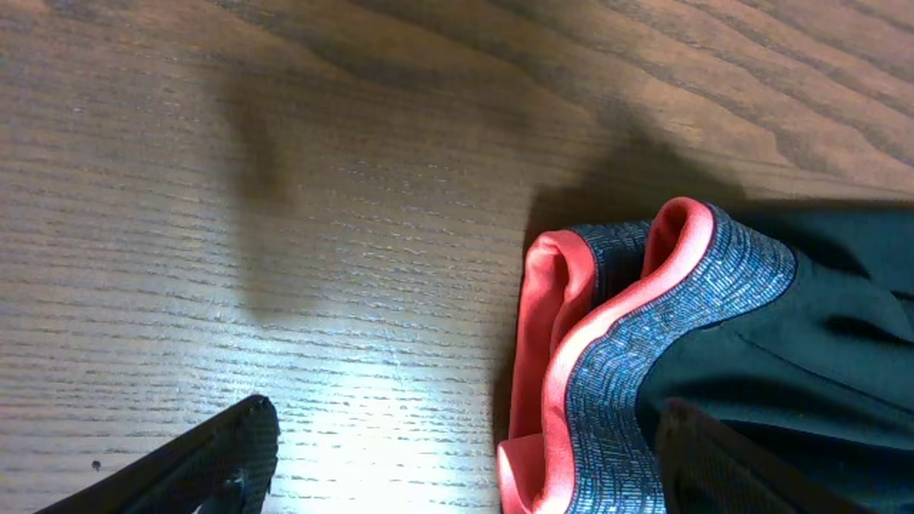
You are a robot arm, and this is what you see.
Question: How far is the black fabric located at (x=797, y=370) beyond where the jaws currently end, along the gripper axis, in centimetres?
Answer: 8.2 cm

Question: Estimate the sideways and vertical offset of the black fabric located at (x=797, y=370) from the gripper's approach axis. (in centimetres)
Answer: 14.2 cm right, 5.5 cm down

